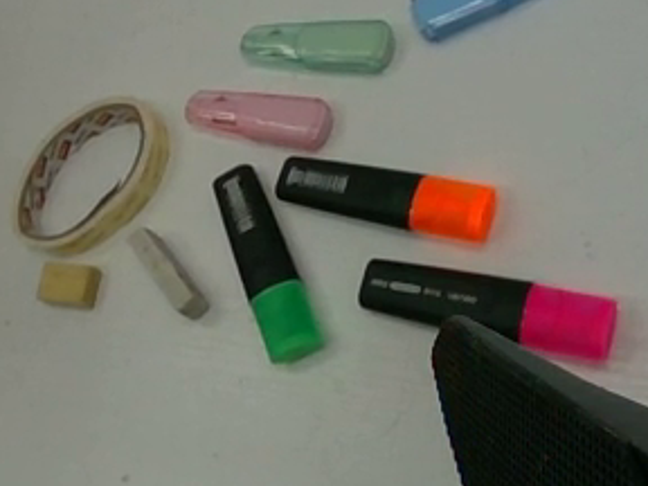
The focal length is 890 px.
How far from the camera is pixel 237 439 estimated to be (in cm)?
41.8

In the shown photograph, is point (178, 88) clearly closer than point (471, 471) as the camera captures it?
No

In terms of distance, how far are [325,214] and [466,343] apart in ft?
1.007

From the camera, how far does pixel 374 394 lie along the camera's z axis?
1.321ft

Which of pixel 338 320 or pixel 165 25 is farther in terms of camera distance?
pixel 165 25

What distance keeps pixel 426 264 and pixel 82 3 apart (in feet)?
0.974

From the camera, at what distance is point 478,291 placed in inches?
15.17

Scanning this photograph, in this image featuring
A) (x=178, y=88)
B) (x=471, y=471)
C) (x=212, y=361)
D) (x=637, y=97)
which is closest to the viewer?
(x=471, y=471)

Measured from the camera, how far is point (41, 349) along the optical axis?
1.558 ft

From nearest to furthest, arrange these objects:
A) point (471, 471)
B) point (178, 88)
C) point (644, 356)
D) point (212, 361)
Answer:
point (471, 471) < point (644, 356) < point (212, 361) < point (178, 88)

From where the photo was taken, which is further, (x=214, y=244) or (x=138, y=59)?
(x=138, y=59)

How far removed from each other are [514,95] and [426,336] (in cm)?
12.0

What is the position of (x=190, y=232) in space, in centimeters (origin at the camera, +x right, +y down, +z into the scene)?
(-7.1, -0.5, 46.5)

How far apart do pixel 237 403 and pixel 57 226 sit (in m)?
0.161

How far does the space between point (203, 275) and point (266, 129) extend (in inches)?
3.23

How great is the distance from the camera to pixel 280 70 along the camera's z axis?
47.8 centimetres

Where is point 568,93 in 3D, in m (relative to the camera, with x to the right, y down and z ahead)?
(0.108, -0.068, 0.417)

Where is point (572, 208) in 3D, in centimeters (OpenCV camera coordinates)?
(10.5, -1.5, 39.9)

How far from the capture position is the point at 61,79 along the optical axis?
0.536 metres

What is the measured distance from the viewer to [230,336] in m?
0.437

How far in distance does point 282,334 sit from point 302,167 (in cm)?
8.4

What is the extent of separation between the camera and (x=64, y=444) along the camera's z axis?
17.76 inches

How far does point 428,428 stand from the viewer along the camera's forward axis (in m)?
0.390
